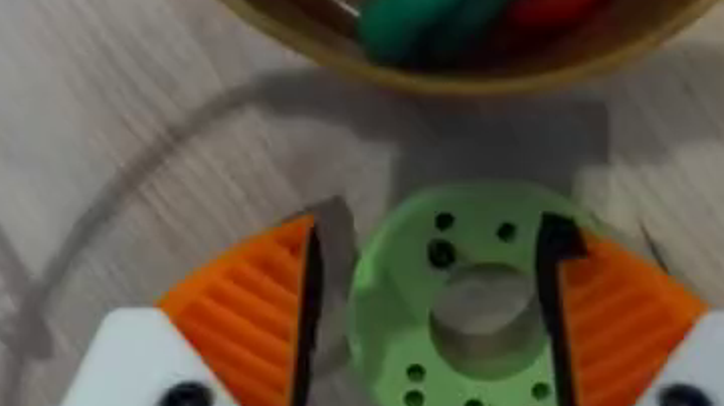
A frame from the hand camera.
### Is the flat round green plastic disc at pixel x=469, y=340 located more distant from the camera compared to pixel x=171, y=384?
Yes.

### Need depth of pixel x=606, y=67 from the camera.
About 13.3 cm.

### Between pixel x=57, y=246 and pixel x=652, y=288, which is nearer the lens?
Pixel x=652, y=288.

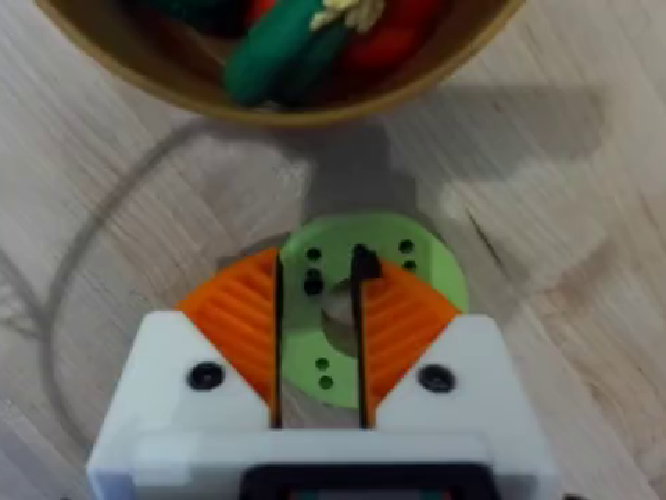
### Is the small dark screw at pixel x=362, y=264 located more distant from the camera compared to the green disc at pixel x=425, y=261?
No.

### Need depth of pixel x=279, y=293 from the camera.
About 18.2 cm.

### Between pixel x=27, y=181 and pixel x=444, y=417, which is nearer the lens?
Pixel x=444, y=417.

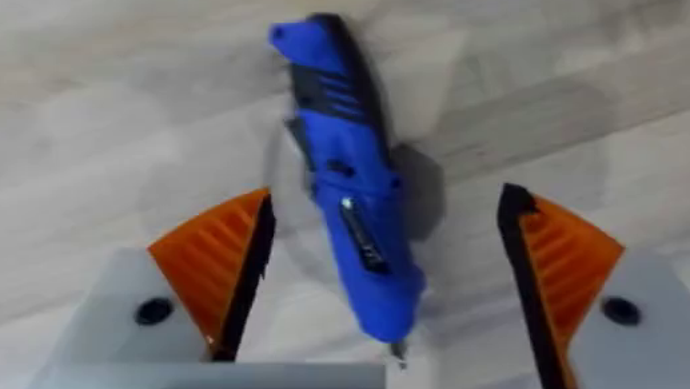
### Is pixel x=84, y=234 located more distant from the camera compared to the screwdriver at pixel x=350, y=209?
Yes.

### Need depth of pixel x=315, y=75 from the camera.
About 27.8 cm.

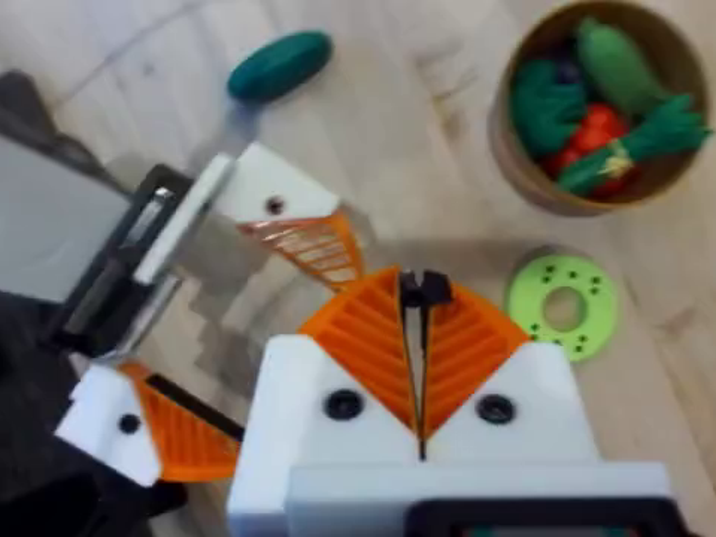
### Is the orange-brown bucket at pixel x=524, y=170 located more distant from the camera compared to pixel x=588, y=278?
No.

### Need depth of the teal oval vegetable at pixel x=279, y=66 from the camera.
About 42.0 cm.

